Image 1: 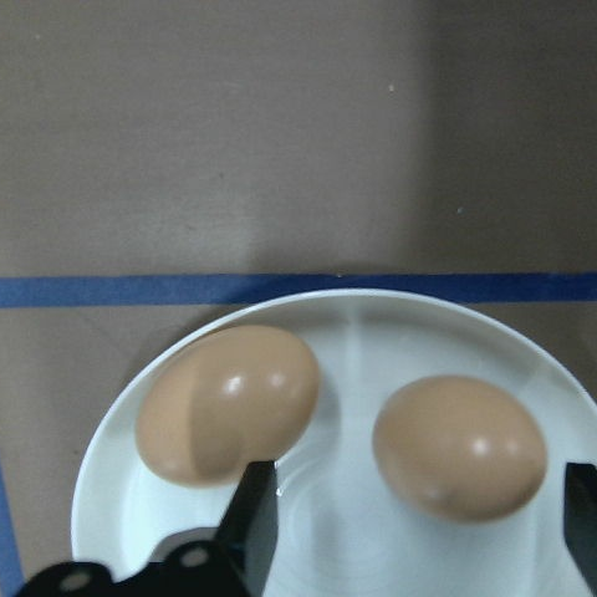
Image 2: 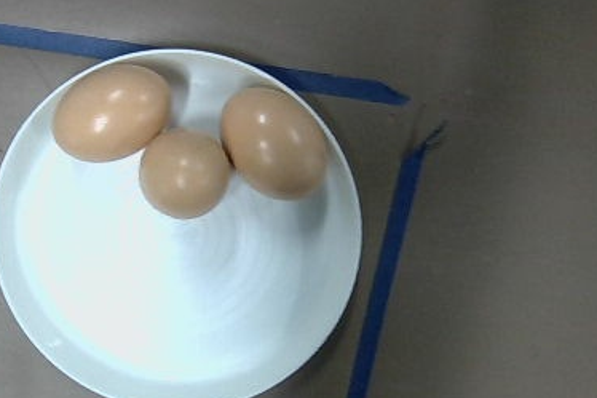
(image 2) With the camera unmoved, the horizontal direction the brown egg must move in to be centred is right.
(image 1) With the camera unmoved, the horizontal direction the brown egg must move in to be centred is left.
